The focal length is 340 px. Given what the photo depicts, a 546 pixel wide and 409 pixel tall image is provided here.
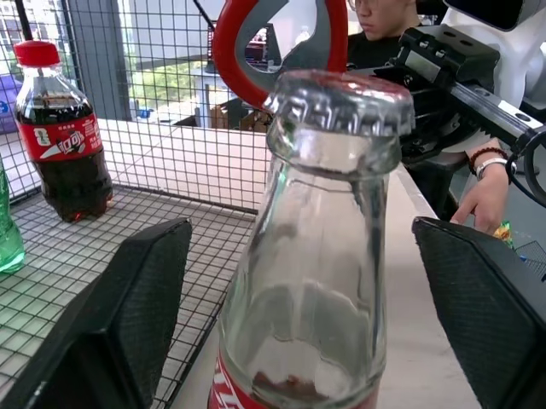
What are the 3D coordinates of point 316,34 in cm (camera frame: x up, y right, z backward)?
(5.6, 1.4, -10.8)

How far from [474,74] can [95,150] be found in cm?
30.1

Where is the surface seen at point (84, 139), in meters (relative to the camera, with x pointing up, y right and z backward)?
(0.060, -0.167, -0.296)

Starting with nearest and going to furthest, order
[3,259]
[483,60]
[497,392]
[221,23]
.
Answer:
1. [497,392]
2. [221,23]
3. [483,60]
4. [3,259]

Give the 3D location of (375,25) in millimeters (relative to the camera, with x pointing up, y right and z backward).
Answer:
(456, 256, -843)

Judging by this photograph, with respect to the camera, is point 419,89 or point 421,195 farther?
point 421,195

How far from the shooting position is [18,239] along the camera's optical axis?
25.4 cm

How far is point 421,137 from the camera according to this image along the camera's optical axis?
0.164 meters

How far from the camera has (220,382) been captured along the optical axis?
0.102 m

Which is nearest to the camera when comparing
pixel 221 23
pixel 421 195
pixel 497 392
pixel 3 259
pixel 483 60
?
pixel 497 392

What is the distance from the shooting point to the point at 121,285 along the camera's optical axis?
0.200ft

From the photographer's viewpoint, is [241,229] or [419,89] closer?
[419,89]

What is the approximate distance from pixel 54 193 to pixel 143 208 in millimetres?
83

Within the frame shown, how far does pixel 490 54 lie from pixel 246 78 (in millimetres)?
110

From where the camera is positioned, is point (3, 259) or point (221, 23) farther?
point (3, 259)

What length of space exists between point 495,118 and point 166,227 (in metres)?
0.130

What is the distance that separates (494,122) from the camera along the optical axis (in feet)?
0.437

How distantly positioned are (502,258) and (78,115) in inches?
12.58

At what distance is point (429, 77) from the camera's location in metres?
0.146

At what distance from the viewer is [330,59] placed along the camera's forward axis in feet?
0.373

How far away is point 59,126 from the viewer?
0.910ft

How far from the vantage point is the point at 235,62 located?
9.7 cm
